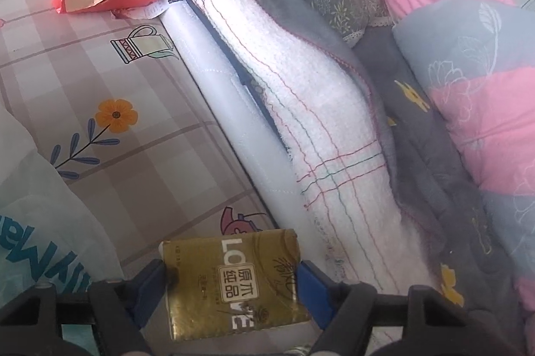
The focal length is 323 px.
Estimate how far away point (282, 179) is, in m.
0.28
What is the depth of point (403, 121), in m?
0.37
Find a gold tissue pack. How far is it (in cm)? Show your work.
Position in the image: (235, 285)
Endpoints: (229, 235), (240, 332)
Size in the image = sqrt((240 - 229)^2 + (332 - 235)^2) = 98 px
Actual size ≈ 4.7 cm
Depth = focal length * actual size / size in the image = 323 * 4.7 / 98 = 15.5 cm
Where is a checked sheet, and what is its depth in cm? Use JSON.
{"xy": [12, 70], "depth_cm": 23.5}
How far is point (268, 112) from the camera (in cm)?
29.3
